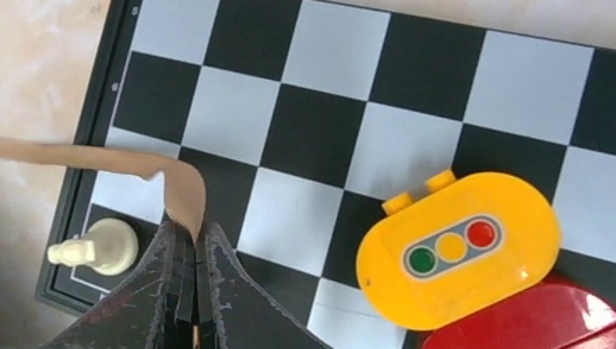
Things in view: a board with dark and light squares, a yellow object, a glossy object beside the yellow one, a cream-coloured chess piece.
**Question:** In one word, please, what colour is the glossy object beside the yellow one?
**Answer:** Red

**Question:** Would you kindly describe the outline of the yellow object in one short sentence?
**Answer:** It is a rounded oval with two small tabs sticking out of one side.

**Question:** what is distance of the chessboard at <457, 62> to the camera
(in cm)
**Answer:** 23.6 cm

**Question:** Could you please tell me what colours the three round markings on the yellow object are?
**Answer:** Green, yellow and red

**Question:** depth of the surface at <137, 218>
(in cm)
**Answer:** 25.7 cm

